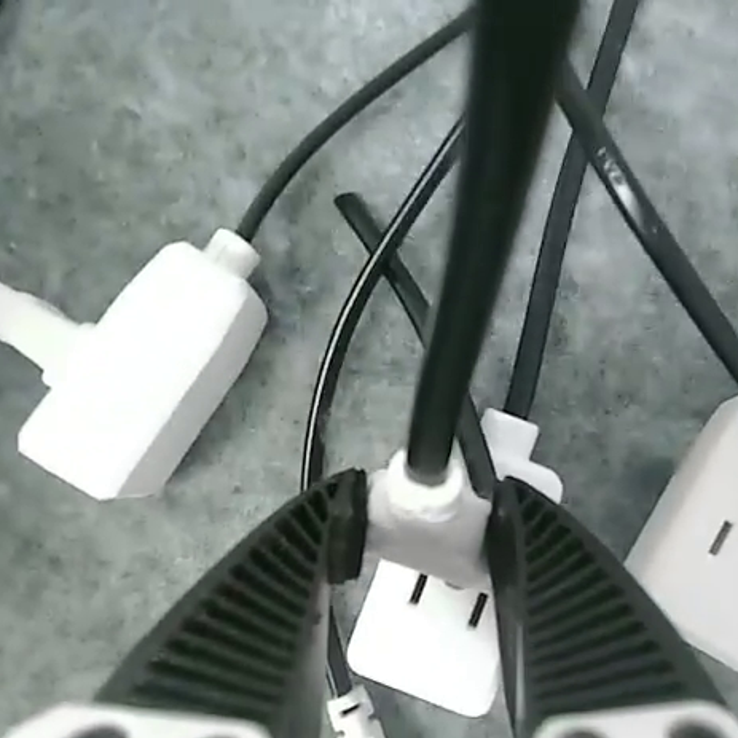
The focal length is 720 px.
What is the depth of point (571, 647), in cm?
8.9
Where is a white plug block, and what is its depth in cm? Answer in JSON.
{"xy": [142, 391], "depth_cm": 13.3}
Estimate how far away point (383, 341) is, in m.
0.16
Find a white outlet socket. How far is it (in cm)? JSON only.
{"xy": [421, 654], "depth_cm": 13.9}
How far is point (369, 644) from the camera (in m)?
0.14
